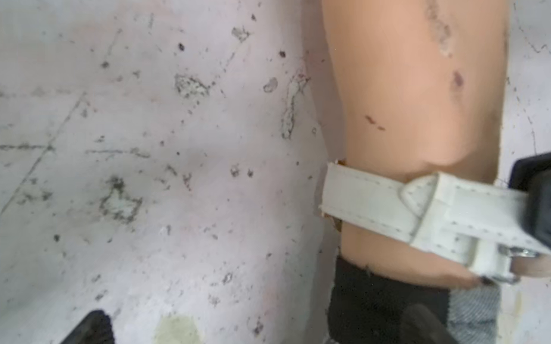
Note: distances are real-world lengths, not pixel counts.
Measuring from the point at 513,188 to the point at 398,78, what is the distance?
0.040 meters

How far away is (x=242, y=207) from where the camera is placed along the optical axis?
0.139 meters

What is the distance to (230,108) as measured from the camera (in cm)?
12.9

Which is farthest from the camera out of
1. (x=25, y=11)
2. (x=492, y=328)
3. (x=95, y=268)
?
(x=492, y=328)

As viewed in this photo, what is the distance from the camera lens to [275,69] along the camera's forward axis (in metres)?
0.137

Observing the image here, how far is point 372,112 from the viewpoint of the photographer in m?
0.123

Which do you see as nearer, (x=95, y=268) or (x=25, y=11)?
(x=25, y=11)

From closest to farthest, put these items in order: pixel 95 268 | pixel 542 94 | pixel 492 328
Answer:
1. pixel 95 268
2. pixel 492 328
3. pixel 542 94

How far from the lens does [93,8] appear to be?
0.099 meters

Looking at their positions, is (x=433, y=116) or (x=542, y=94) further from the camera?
(x=542, y=94)

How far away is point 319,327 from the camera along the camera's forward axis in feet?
0.568

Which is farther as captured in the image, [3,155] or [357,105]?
[357,105]

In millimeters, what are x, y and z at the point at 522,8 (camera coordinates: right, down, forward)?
(145, -92, 232)

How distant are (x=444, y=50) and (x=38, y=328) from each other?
133 mm

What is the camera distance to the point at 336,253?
171 millimetres

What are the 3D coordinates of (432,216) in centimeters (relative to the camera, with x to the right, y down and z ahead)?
(4.2, 1.0, 11.3)

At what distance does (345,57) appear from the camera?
12.2 cm

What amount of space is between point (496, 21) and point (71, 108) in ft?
0.452

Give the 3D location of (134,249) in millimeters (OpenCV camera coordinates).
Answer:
(-41, 20, 120)

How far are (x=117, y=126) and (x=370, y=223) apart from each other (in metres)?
0.078

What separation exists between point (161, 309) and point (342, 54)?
9.2 centimetres

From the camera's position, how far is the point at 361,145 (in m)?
0.129
